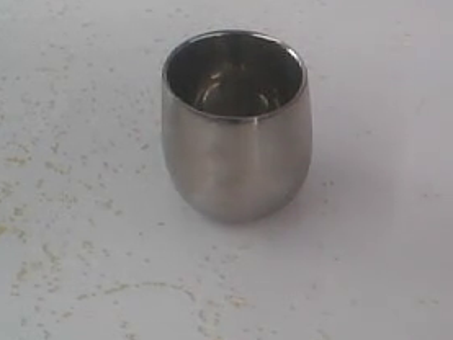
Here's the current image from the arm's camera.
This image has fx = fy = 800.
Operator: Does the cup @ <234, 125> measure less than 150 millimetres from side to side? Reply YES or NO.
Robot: YES
